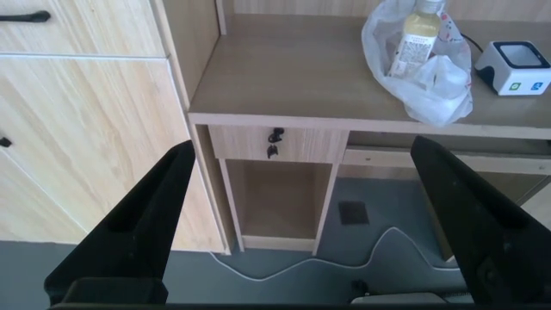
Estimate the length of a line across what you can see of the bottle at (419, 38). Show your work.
Real size ≈ 5.3 cm
Endpoints: (403, 33), (433, 43)
Apparent size = √((433 − 403)² + (43 − 33)²) = 32 px
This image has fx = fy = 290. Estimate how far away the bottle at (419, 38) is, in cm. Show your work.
Distance from the camera = focal length × real size ÷ apparent size = 290 × 5.3 ÷ 32 = 48.0 cm
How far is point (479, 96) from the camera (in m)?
0.554
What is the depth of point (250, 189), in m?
1.010
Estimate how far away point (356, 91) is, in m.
0.558
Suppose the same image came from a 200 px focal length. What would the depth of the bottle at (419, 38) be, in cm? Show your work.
Distance from the camera = focal length × real size ÷ apparent size = 200 × 5.3 ÷ 32 = 33.1 cm
